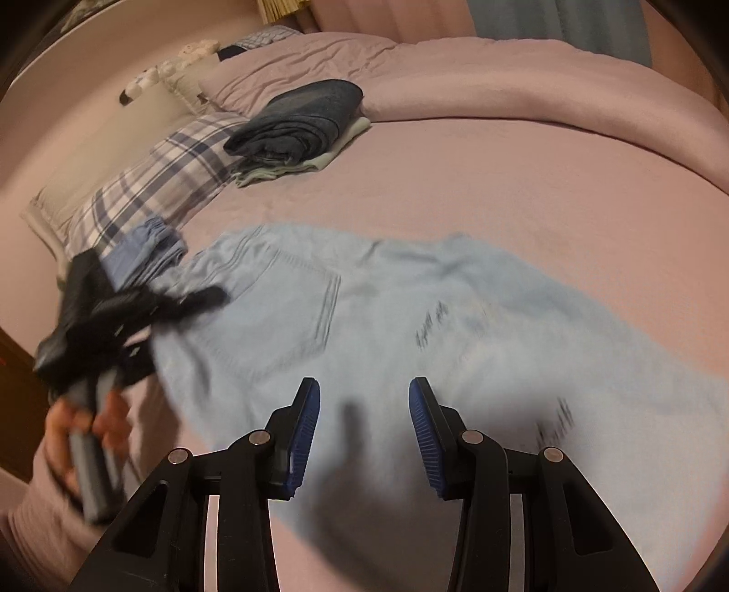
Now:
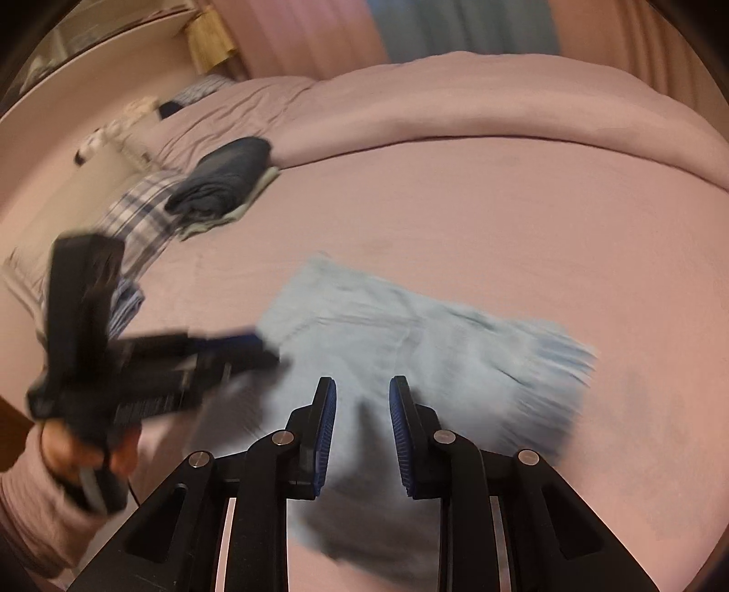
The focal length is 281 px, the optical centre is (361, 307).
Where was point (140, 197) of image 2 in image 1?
[193, 135]
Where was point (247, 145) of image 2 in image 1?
[336, 88]
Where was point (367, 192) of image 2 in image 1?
[507, 167]
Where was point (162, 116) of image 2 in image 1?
[222, 59]
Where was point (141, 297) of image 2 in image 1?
[184, 249]
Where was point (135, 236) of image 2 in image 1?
[183, 177]
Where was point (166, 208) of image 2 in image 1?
[226, 148]
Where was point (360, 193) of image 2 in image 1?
[497, 166]
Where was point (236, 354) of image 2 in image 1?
moved
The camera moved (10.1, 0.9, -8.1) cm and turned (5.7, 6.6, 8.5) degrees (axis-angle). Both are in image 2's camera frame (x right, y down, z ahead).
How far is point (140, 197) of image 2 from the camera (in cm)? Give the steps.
In image 1: (193, 135)
Lens distortion: too large to triangulate
Depth by eye ≈ 56.4 cm
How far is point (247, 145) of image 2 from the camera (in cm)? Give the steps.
In image 1: (336, 88)
Lens distortion: too large to triangulate
Depth by eye ≈ 50.7 cm
